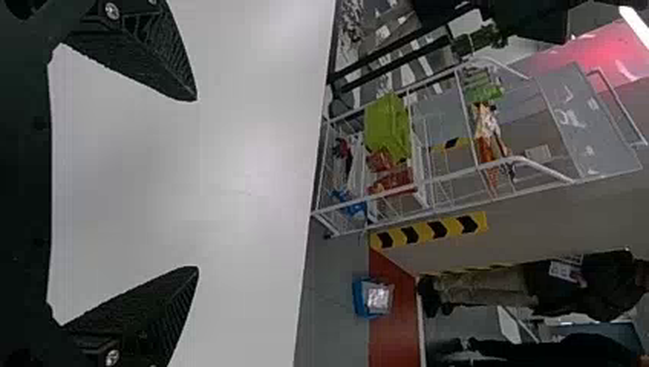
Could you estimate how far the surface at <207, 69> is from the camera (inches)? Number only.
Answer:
16.0
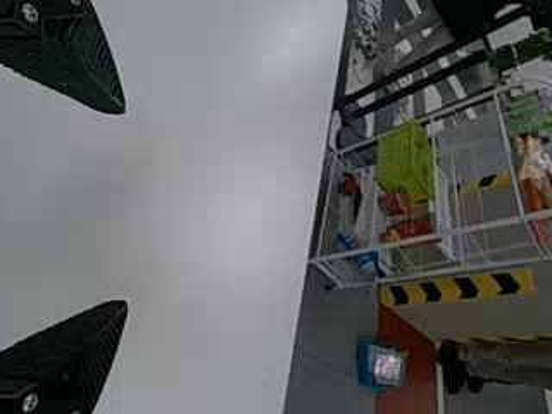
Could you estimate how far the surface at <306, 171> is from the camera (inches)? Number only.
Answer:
20.8
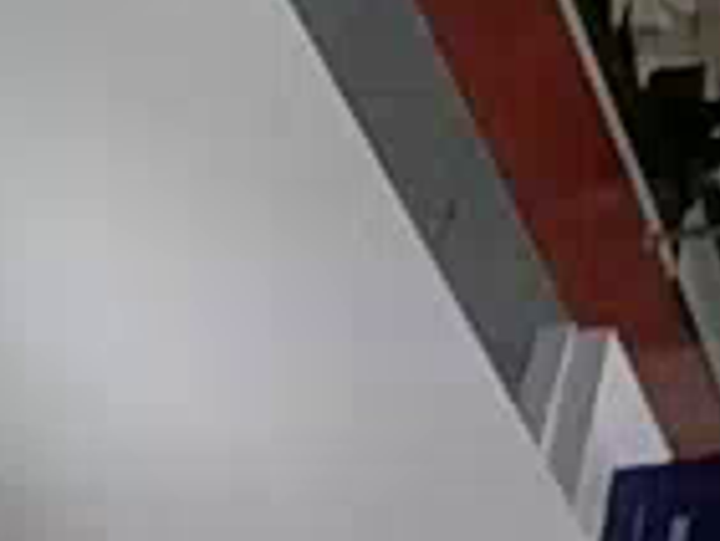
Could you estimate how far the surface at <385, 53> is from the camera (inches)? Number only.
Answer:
93.1
